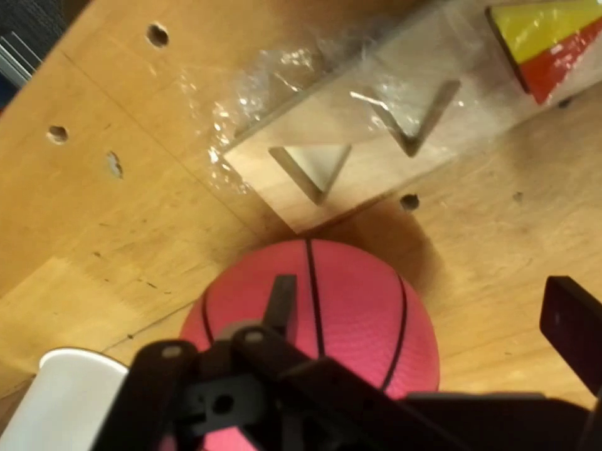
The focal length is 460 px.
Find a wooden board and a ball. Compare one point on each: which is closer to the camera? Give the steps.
Wooden board: pixel (443, 52), depth: about 16.0 cm
Ball: pixel (365, 326), depth: about 18.1 cm
Depths: 16.0 < 18.1
Closer: wooden board
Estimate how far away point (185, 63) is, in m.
0.19
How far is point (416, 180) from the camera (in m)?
0.21
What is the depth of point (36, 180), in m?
0.25
